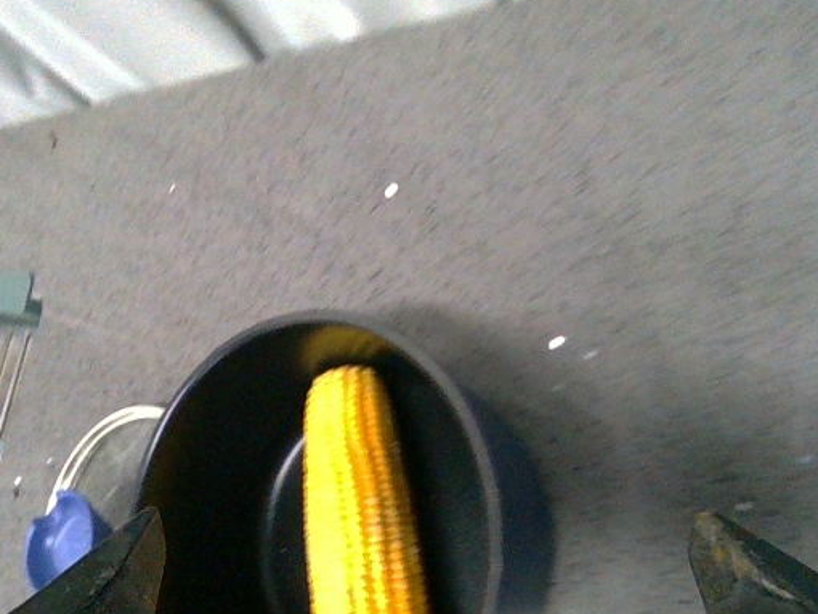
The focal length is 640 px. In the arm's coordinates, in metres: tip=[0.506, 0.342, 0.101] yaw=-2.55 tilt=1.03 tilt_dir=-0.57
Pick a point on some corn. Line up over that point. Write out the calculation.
Corn: pixel (368, 590)
Where the gripper would land: (638, 591)
Offset right in the picture ≈ -0.093 m
Offset up in the picture ≈ 0.000 m
Picture right, in the arm's axes = (cos(yaw), sin(yaw)) = (cos(-2.55), sin(-2.55)) = (-0.830, -0.558)
Picture up, in the arm's axes = (-sin(yaw), cos(yaw)) = (0.558, -0.830)
Move = offset right × picture right + offset up × picture up = -0.093 × (-0.830, -0.558) + 0.000 × (0.558, -0.830) = (0.077, 0.052) m
Target = tip + move = (0.506, 0.342) + (0.077, 0.052) = (0.583, 0.394) m
Distance to move = √(0.077² + 0.052²) = 0.093 m
Lined up to begin with (within 0.02 m)? 0.093 ≥ 0.02, so no
